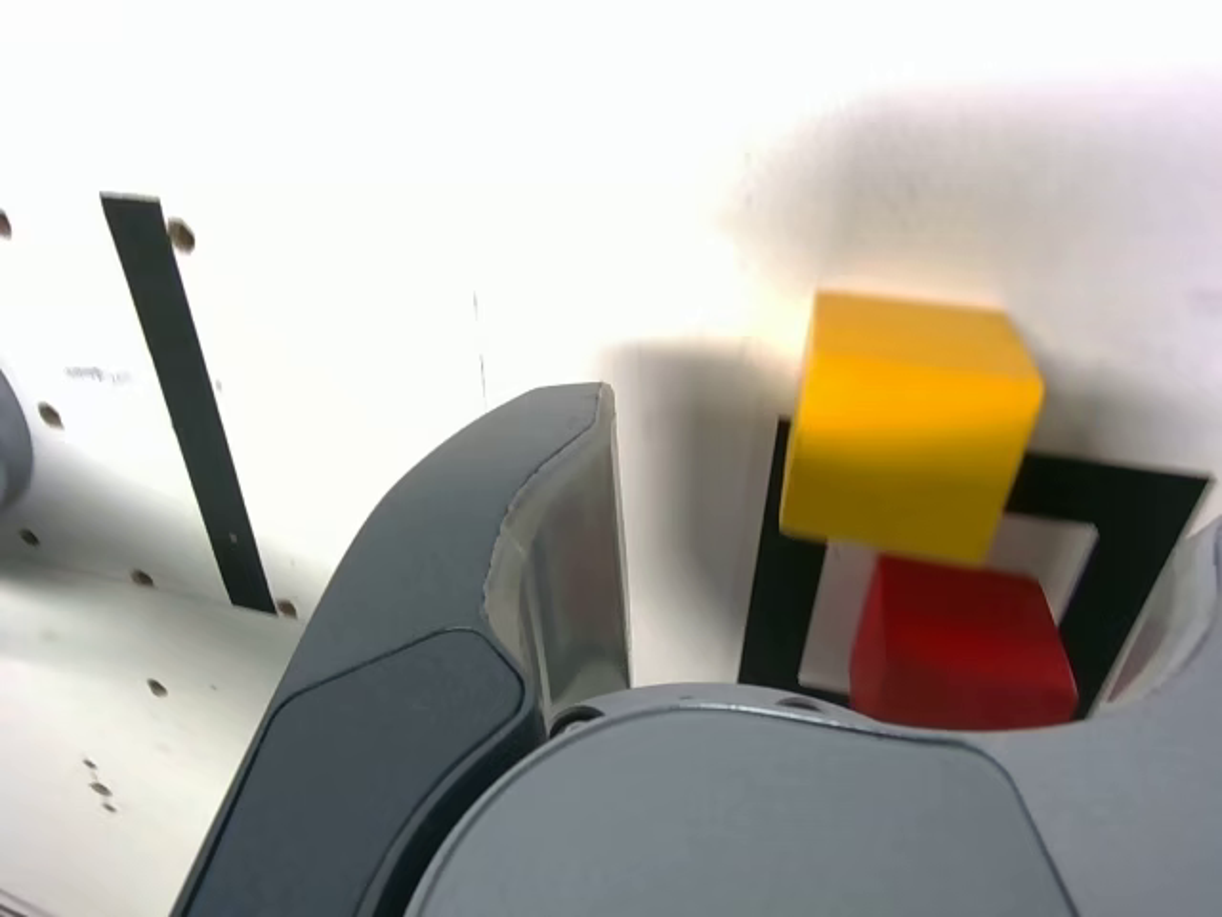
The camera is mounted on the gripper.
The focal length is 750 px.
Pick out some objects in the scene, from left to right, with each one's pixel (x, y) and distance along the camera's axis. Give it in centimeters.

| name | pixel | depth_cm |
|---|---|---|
| yellow cube | [911, 426] | 13.8 |
| red cube | [938, 646] | 16.8 |

